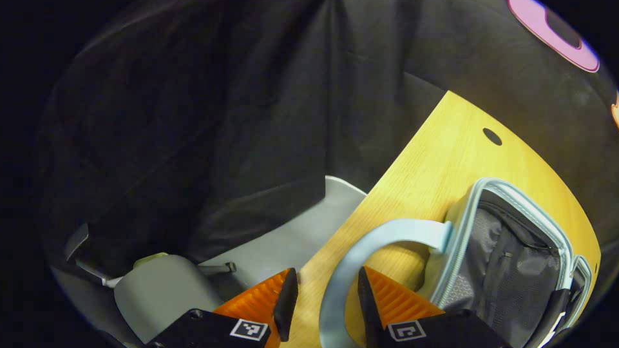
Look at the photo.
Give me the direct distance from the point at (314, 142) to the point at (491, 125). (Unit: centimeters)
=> 55.4 centimeters
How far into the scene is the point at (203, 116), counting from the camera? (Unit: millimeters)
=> 396 millimeters
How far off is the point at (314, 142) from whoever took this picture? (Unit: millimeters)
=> 706 millimeters
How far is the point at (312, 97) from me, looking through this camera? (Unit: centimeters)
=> 57.4 centimeters
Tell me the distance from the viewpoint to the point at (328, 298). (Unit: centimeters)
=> 13.3 centimeters
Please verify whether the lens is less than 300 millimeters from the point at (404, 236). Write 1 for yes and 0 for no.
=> 1
